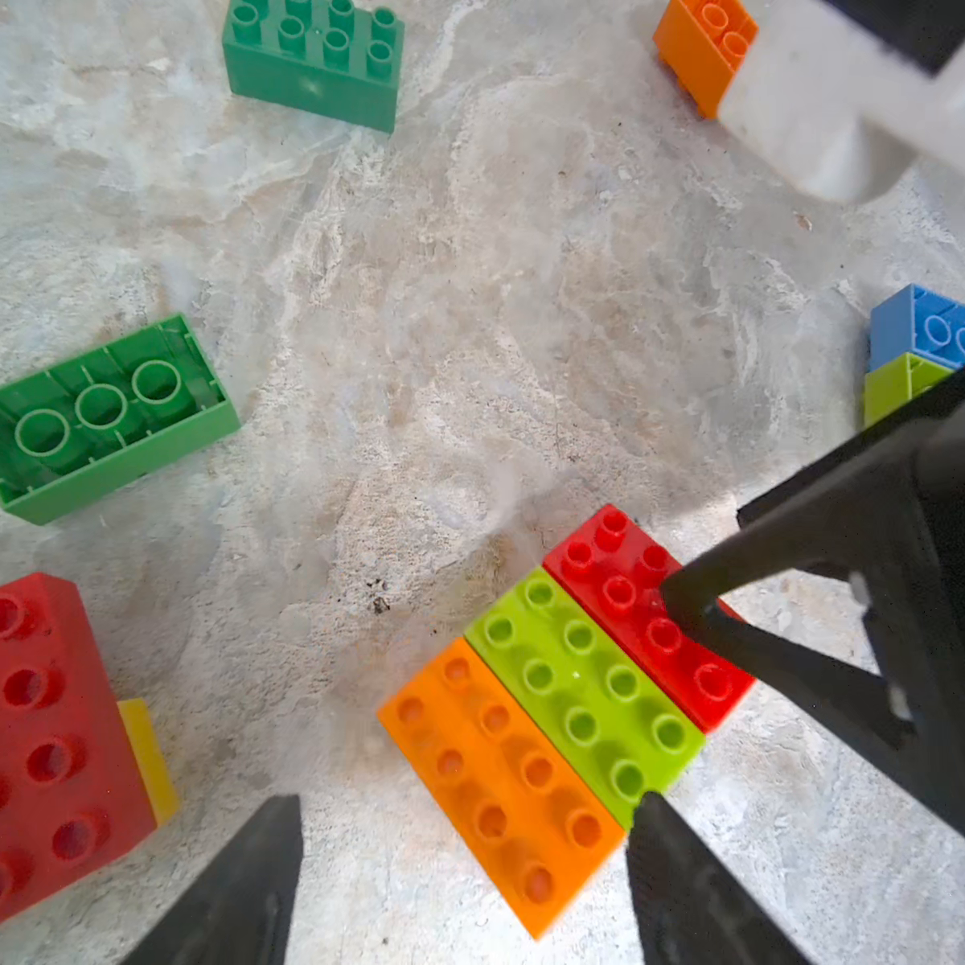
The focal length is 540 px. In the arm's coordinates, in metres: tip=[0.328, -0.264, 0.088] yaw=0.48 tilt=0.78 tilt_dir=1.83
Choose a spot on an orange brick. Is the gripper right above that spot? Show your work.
Orange brick: at (538, 829)
Spot straight below the gripper: (430, 770)
Error right in the image ≈ 0.026 m
Error up in the image ≈ -0.013 m
Image right, in the arm's axes = (cos(yaw), sin(yaw)) = (cos(0.48), sin(0.48)) = (0.887, 0.462)
Image up, in the arm's axes = (-sin(yaw), cos(yaw)) = (-0.462, 0.887)
Move = error right × image right + error up × image up = 0.026 × (0.887, 0.462) + (-0.013) × (-0.462, 0.887) = (0.029, 0.000) m
Target = tip + move = (0.328, -0.264) + (0.029, 0.000) = (0.357, -0.264) m
Length of the move = √(0.029² + 0.000²) = 0.029 m
Lined up (within 0.02 m)? 0.029 ≥ 0.02, so no
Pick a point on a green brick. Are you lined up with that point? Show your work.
Green brick: at (618, 728)
Spot straight below the gripper: (430, 770)
Error right in the image ≈ 0.048 m
Error up in the image ≈ 0.009 m
Image right, in the arm's axes = (cos(yaw), sin(yaw)) = (cos(0.48), sin(0.48)) = (0.887, 0.462)
Image up, in the arm's axes = (-sin(yaw), cos(yaw)) = (-0.462, 0.887)
Move = error right × image right + error up × image up = 0.048 × (0.887, 0.462) + 0.009 × (-0.462, 0.887) = (0.038, 0.030) m
Target = tip + move = (0.328, -0.264) + (0.038, 0.030) = (0.366, -0.234) m
Length of the move = √(0.038² + 0.030²) = 0.048 m
Lined up (within 0.02 m)? 0.048 ≥ 0.02, so no
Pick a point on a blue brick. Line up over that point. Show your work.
Blue brick: at (924, 323)
Spot straight below the gripper: (430, 770)
Error right in the image ≈ 0.203 m
Error up in the image ≈ 0.150 m
Image right, in the arm's axes = (cos(yaw), sin(yaw)) = (cos(0.48), sin(0.48)) = (0.887, 0.462)
Image up, in the arm's axes = (-sin(yaw), cos(yaw)) = (-0.462, 0.887)
Move = error right × image right + error up × image up = 0.203 × (0.887, 0.462) + 0.150 × (-0.462, 0.887) = (0.111, 0.227) m
Target = tip + move = (0.328, -0.264) + (0.111, 0.227) = (0.439, -0.037) m
Length of the move = √(0.111² + 0.227²) = 0.253 m
Lined up before the move (within 0.02 m)? 0.253 ≥ 0.02, so no
